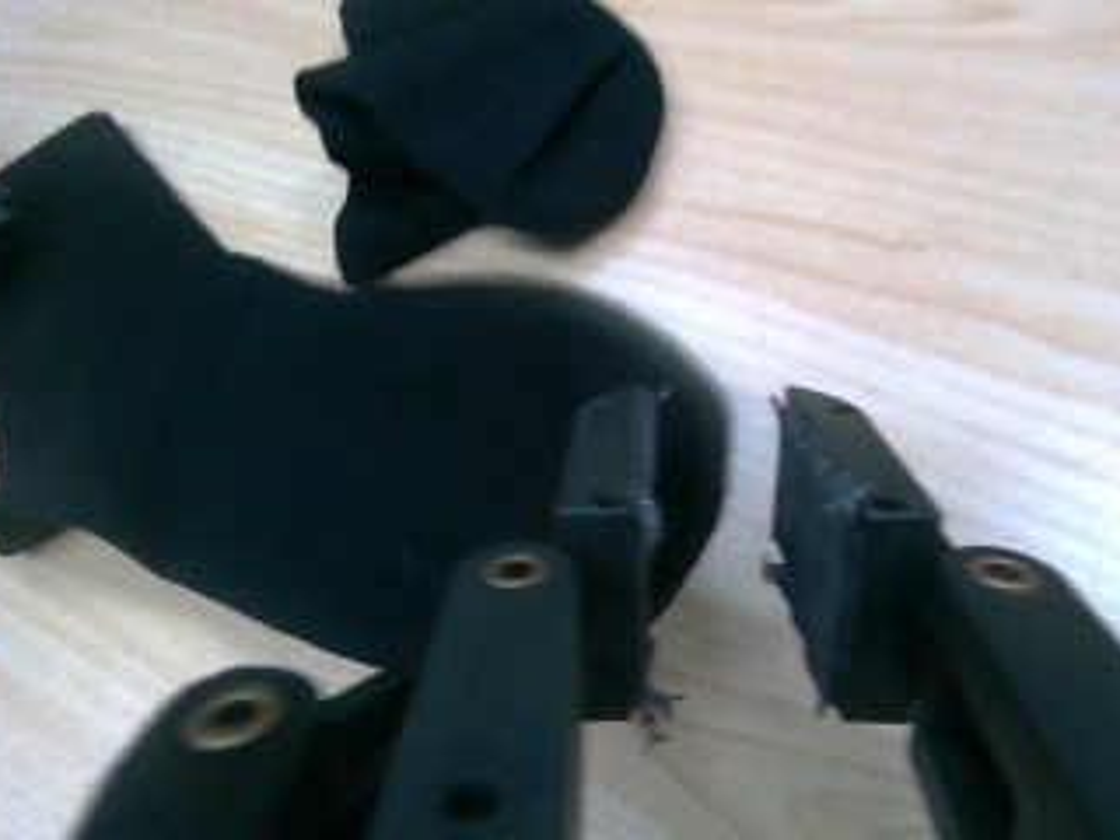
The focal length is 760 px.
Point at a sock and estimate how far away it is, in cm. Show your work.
Position in the image: (484, 113)
Endpoints: (326, 148), (659, 80)
Size in pixels = sqrt((659 - 326)^2 + (148 - 80)^2) = 340 px
Actual size: about 9.3 cm
Depth = focal length * actual size / size in pixels = 760 * 9.3 / 340 = 20.8 cm
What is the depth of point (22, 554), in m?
0.18
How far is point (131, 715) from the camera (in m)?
0.16
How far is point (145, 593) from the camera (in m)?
0.17
